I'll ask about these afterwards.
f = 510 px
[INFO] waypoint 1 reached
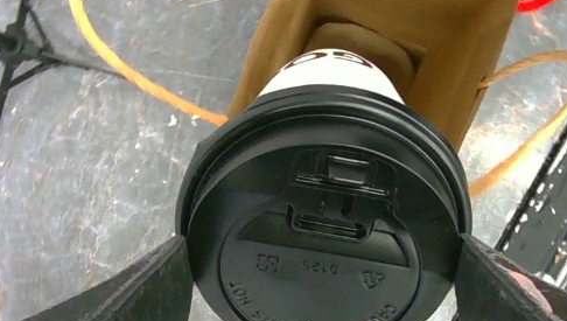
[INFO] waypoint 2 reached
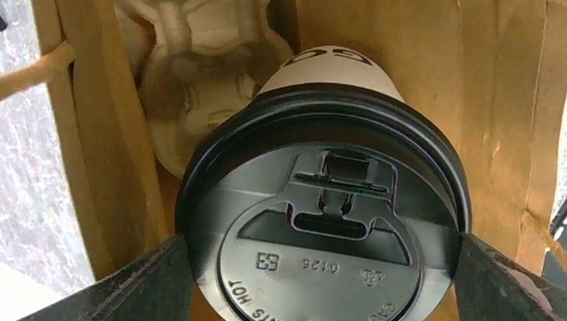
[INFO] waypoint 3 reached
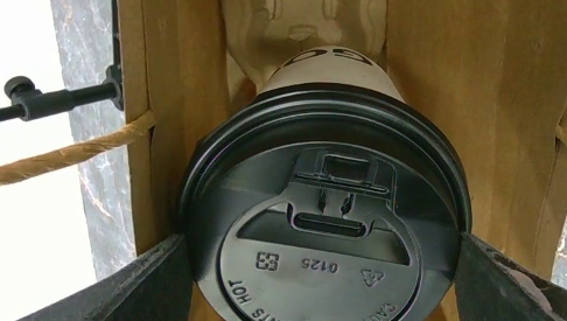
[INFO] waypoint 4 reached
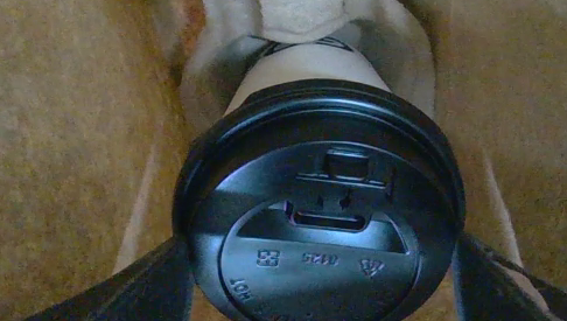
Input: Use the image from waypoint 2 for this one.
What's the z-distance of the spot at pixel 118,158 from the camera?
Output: 13.9 centimetres.
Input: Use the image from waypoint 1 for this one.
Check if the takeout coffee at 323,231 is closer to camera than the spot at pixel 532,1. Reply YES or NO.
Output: YES.
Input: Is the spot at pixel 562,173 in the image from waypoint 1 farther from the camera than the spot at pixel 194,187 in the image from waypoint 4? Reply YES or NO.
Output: YES.
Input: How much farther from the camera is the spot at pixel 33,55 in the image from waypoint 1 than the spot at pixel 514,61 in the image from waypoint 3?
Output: 35.0 centimetres.
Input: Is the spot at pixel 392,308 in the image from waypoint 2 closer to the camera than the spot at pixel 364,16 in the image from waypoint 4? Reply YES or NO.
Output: YES.
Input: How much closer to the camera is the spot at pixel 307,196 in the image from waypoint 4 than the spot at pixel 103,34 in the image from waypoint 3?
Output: 45.2 centimetres.
